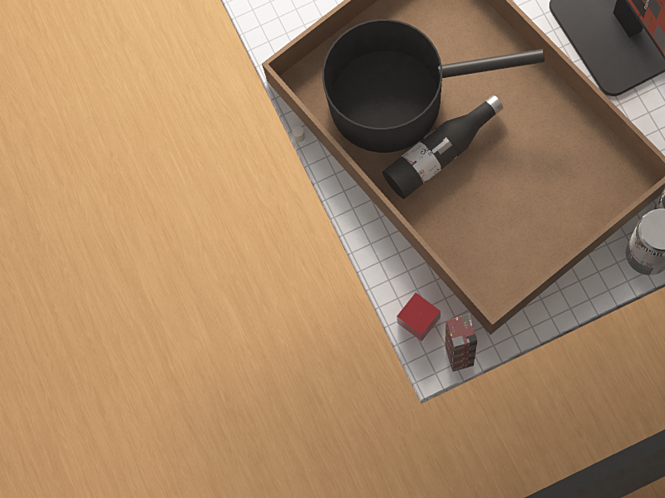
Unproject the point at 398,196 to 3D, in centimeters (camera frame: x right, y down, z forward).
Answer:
(11.3, -9.0, 215.5)

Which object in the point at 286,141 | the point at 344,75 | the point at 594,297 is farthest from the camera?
the point at 286,141

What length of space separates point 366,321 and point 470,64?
109.2 cm

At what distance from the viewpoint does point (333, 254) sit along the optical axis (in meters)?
3.104

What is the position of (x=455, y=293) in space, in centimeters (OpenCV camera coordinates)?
(20.4, 7.3, 208.6)

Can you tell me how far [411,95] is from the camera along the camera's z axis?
86.68 inches

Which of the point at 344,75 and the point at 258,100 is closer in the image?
the point at 344,75

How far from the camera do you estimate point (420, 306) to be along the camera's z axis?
2049 mm

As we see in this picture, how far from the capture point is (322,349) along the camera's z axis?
303.9 centimetres

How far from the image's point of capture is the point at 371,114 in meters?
2.197

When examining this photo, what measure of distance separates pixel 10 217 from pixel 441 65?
1.506 meters

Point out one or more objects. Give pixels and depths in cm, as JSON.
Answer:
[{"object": "box", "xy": [460, 342], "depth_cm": 188.0}, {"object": "bottle", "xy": [438, 148], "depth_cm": 211.1}]

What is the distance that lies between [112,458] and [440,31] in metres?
1.372

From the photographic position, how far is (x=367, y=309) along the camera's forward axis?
3.058 metres

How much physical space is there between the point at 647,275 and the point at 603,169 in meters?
0.195

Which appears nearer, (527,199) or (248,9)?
(527,199)

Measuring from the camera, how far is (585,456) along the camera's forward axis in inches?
114.91

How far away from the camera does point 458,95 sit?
2199 mm
